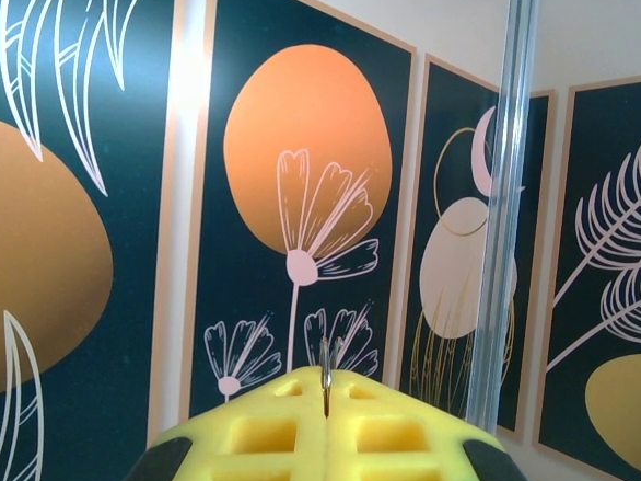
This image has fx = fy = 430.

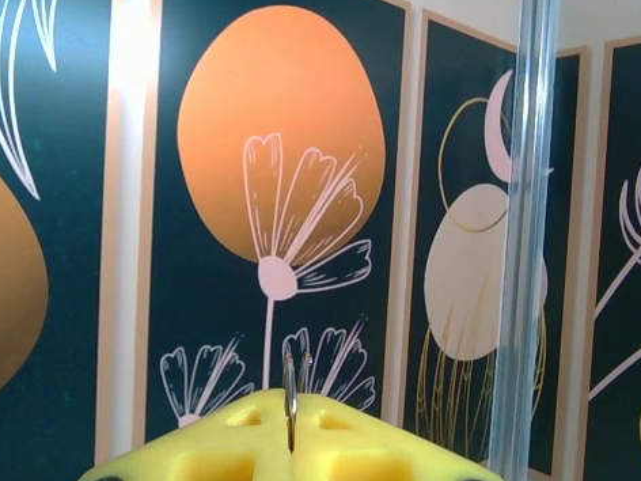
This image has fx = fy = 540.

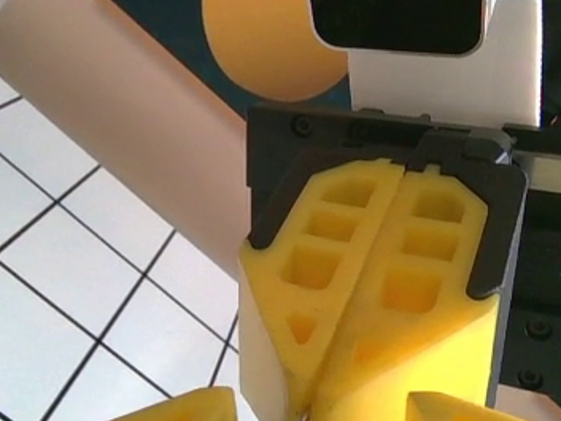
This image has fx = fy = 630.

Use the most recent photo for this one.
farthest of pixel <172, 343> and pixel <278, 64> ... pixel <278, 64>
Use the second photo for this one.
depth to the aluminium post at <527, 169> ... 81 centimetres
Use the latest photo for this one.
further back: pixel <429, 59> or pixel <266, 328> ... pixel <429, 59>
